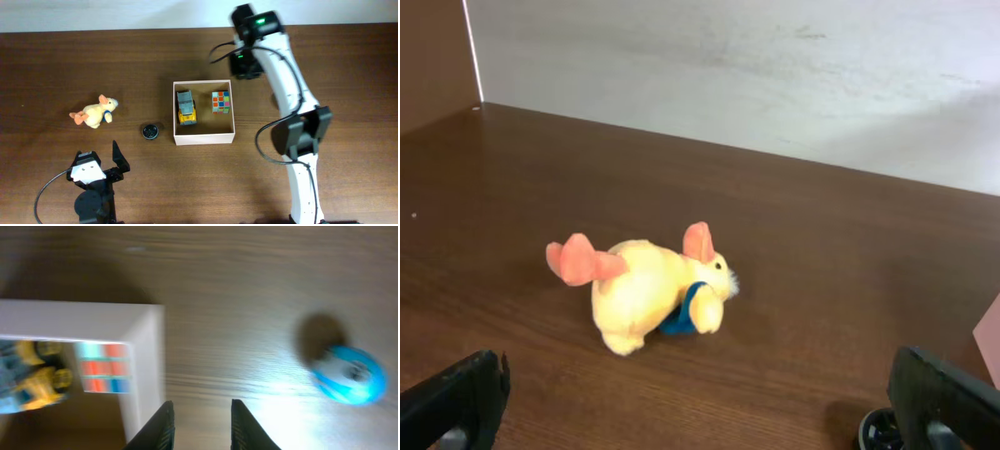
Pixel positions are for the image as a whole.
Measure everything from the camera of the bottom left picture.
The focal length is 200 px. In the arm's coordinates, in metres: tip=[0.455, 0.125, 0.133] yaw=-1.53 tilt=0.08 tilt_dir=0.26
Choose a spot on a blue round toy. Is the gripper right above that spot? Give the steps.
Blue round toy: at (348, 374)
Going straight down, the gripper lands at: (200, 325)
Offset right in the picture ≈ 0.140 m
Offset up in the picture ≈ -0.032 m
Picture right, in the arm's axes = (cos(yaw), sin(yaw)) = (cos(-1.53), sin(-1.53)) = (0.041, -0.999)
Picture up, in the arm's axes = (-sin(yaw), cos(yaw)) = (0.999, 0.041)
Move = offset right × picture right + offset up × picture up = 0.140 × (0.041, -0.999) + (-0.032) × (0.999, 0.041) = (-0.026, -0.141) m
Target = tip + move = (0.455, 0.125) + (-0.026, -0.141) = (0.429, -0.016) m
Length of the move = √((-0.026)² + (-0.141)²) = 0.143 m
Lined up (within 0.02 m)? 0.143 ≥ 0.02, so no
